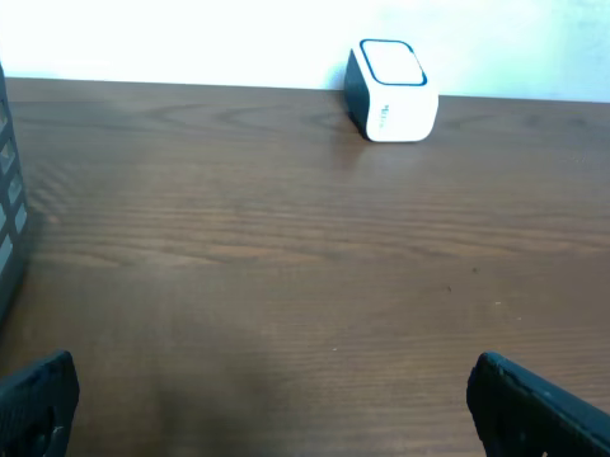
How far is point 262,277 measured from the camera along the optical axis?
319mm

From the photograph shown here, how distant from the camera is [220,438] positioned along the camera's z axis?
0.22m

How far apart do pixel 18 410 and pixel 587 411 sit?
10.2 centimetres

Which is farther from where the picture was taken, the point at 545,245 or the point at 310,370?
the point at 545,245

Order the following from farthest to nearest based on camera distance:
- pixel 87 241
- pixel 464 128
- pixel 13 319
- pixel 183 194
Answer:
pixel 464 128 → pixel 183 194 → pixel 87 241 → pixel 13 319

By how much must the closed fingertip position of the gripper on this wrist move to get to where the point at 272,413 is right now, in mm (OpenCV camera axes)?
(-10, 74, 145)

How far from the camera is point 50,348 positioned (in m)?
0.25

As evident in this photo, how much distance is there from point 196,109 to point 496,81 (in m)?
0.47

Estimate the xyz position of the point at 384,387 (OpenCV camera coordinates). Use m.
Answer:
(0.050, 0.101, 0.265)

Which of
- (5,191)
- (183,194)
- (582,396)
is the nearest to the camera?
(5,191)

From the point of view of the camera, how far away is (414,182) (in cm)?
45.8

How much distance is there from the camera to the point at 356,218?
39.3cm

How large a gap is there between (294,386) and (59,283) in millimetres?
182

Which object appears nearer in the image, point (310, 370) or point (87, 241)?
point (310, 370)

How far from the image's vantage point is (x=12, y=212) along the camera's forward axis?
0.24 metres

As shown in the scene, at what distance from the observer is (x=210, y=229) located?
1.154 ft

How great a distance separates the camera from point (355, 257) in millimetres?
353

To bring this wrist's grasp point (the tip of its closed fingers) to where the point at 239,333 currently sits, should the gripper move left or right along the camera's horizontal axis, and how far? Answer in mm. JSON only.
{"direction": "left", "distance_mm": 36}

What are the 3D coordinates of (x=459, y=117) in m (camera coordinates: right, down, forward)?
(0.219, -0.159, 0.609)

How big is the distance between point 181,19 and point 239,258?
0.37m

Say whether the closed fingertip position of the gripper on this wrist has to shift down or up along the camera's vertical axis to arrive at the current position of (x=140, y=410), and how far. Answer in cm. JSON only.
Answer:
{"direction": "down", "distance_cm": 7.0}

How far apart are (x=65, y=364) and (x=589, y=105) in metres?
0.85

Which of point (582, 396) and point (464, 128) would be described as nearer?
point (582, 396)

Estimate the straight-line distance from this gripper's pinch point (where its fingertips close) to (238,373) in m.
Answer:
0.17

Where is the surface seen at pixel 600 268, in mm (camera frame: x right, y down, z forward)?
(264, 36, 391)

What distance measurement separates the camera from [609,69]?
0.70m

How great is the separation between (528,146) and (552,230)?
7.24 inches
